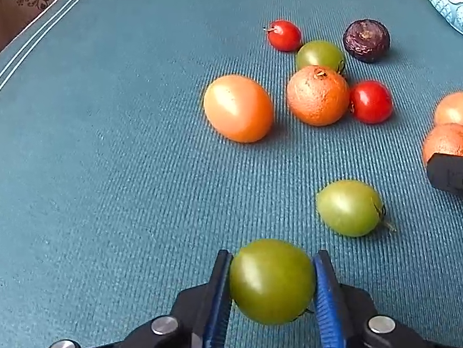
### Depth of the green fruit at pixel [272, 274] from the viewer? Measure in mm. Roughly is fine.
The camera is 104 millimeters from the green fruit at pixel [272, 274].

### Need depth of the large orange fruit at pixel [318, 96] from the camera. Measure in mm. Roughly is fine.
Maybe 199 millimeters.

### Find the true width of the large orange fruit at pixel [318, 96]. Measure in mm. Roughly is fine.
I'd put it at 39 millimeters.

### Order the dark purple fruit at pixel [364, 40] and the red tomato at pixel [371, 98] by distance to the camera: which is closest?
Closer: the red tomato

